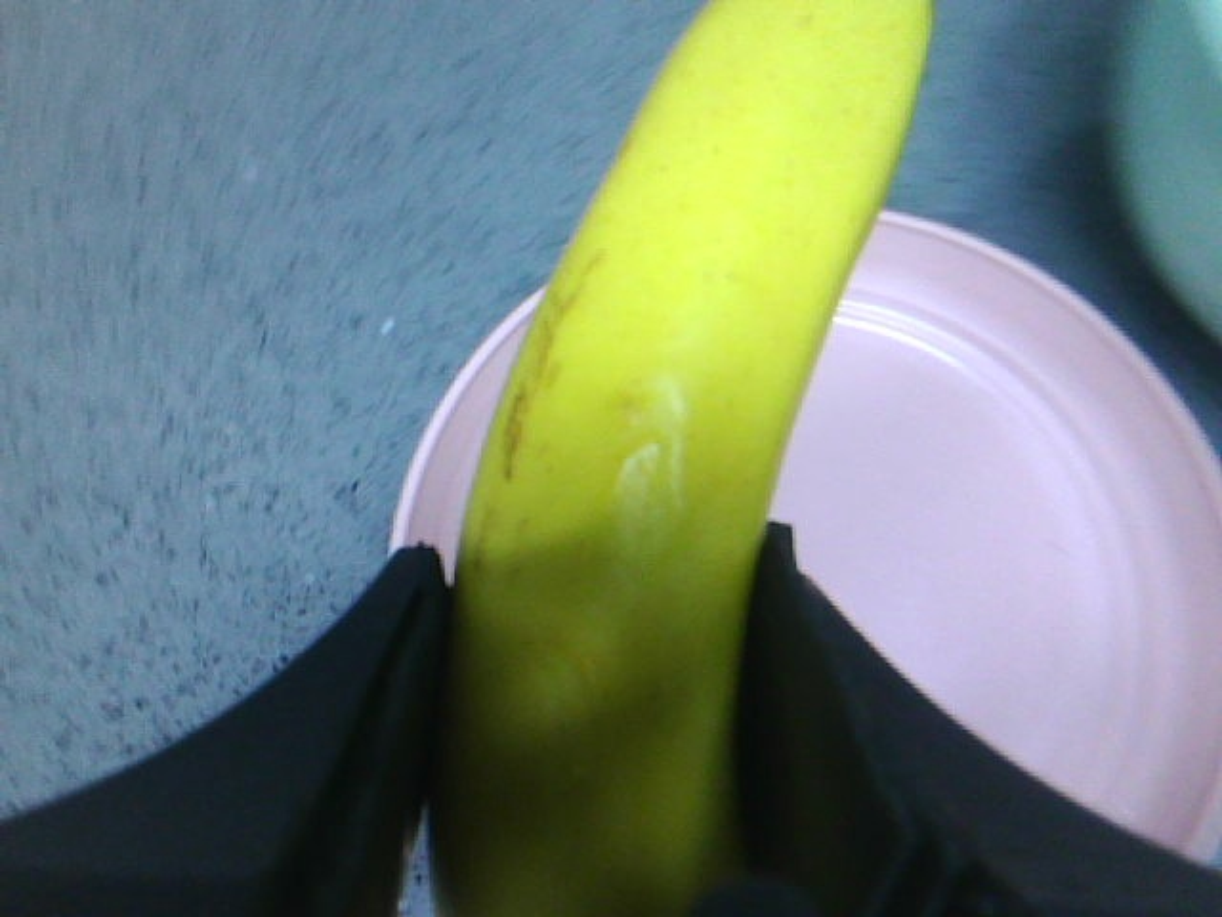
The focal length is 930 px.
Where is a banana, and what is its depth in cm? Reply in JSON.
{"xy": [583, 803], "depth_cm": 10.2}
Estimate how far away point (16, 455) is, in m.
0.249
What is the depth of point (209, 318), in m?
0.263
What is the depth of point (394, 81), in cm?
29.2
